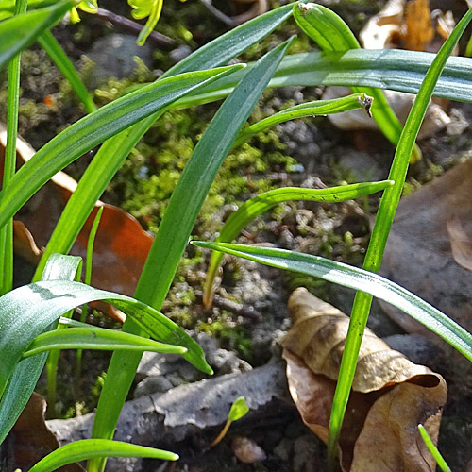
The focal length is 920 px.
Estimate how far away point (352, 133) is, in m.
0.448
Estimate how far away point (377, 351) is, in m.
0.342
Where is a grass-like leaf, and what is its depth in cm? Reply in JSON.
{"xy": [273, 201], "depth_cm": 34.5}
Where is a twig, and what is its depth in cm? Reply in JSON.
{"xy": [133, 26], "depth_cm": 45.8}
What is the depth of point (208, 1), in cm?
46.9
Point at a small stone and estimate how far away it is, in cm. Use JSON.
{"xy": [152, 386], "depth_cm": 35.3}
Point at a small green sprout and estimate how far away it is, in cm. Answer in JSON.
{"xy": [232, 416], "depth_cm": 32.5}
